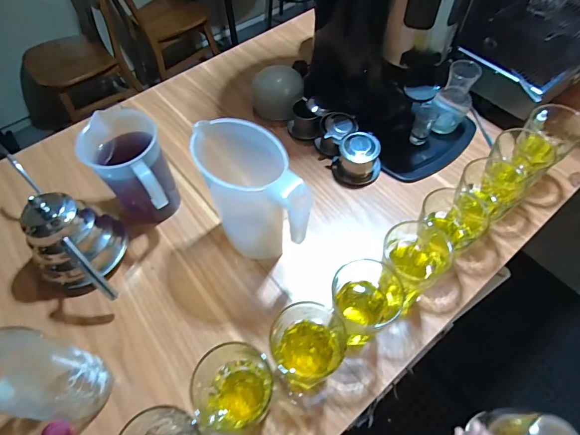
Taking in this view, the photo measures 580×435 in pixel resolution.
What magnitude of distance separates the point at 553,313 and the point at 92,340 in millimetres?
1754

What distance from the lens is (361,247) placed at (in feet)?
2.032

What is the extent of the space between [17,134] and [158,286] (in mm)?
2342

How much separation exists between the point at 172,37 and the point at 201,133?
1979 mm

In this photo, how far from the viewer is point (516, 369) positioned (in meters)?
1.448

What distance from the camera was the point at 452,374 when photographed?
1.448 metres

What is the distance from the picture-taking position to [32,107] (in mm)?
2274

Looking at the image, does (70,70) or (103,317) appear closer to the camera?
(103,317)

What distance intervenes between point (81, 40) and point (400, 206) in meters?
2.188

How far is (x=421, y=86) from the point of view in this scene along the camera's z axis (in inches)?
23.24

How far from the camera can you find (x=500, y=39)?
81.6cm

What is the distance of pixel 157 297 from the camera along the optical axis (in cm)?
57.5

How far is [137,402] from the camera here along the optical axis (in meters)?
0.494

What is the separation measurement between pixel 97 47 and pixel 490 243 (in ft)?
7.707

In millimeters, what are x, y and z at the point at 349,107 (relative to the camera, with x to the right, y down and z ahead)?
(128, -237, 768)

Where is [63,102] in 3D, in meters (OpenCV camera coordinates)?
(-1.140, -0.578, 1.800)

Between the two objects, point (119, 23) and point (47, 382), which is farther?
point (119, 23)

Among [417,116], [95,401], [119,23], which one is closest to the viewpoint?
[95,401]

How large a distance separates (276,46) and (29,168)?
0.641 metres

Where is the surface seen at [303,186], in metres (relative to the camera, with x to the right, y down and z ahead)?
(0.017, -0.037, 0.434)

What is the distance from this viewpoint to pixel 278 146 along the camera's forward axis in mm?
457

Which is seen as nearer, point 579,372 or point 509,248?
point 509,248

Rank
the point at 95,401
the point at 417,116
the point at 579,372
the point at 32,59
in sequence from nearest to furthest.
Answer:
the point at 95,401, the point at 417,116, the point at 579,372, the point at 32,59
